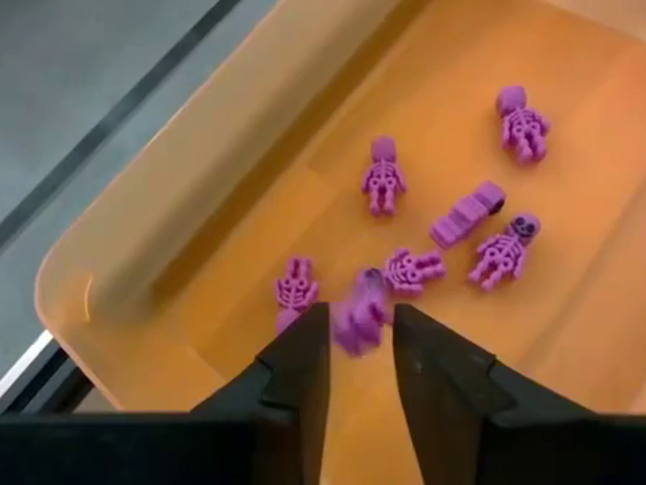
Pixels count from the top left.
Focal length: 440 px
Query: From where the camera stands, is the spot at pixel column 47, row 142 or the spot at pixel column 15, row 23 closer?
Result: spot at pixel column 47, row 142
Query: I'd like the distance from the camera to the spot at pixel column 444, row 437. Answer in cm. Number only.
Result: 7.3
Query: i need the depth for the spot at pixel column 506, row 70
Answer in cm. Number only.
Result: 20.1
